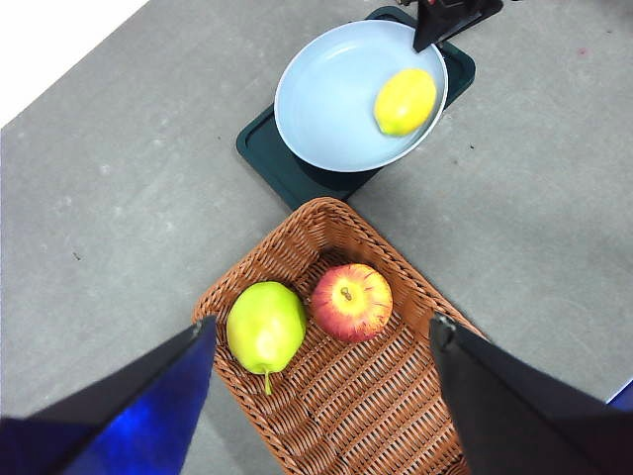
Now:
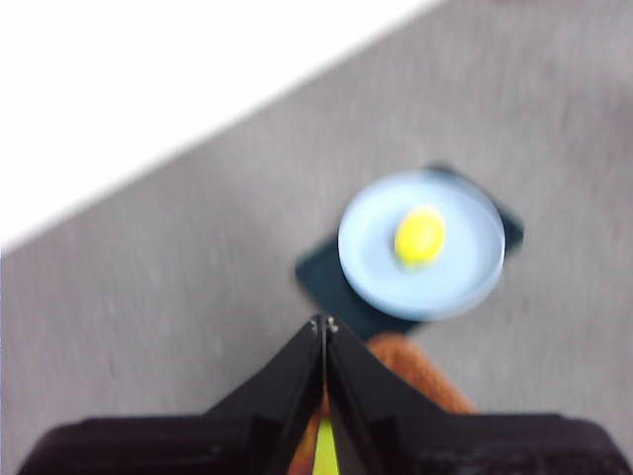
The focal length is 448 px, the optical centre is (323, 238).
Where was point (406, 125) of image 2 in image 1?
out of view
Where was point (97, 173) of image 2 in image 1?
[32, 66]
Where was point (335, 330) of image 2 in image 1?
on the gripper
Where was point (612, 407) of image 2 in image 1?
[561, 237]
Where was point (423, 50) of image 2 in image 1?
out of view
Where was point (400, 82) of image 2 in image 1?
out of view
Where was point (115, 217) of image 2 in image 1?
[63, 110]
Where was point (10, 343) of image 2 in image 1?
out of view
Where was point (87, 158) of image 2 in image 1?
[16, 51]
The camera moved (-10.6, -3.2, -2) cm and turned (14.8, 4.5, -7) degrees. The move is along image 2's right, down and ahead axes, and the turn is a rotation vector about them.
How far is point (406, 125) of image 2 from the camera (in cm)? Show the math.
Match in image 1: out of view, so can't triangulate
Depth ≈ 73.2 cm
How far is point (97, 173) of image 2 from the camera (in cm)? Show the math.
Match in image 1: (32, 66)
Lens distortion: small
With the camera's turn undone = (32, 66) rotated by (-14.8, -4.5, 7) degrees = (19, 149)
Disparity in x = 19 - 97 = -78 px
Pixels from centre = 19 - 323 = -304 px
Depth = (focal length × move right - pixels from centre × move ahead) / disparity = (448 × (-10.6) - (-304) × (-2)) / (-78) = (-4748.8 - 608) / (-78) = -5356.8 / (-78) = 68.7 cm
